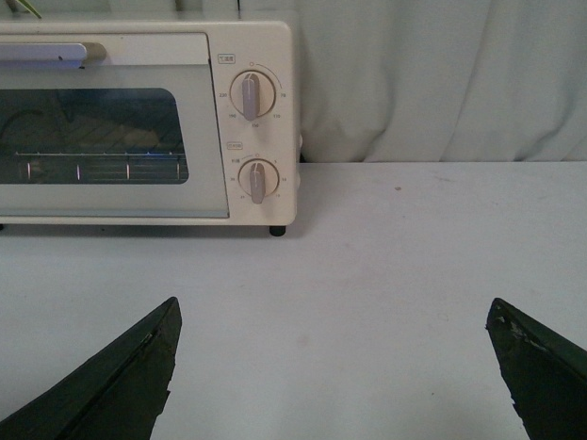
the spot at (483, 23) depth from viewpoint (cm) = 44.4
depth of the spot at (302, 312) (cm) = 30.6
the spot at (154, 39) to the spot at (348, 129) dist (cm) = 30.5
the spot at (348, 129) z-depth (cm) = 52.7
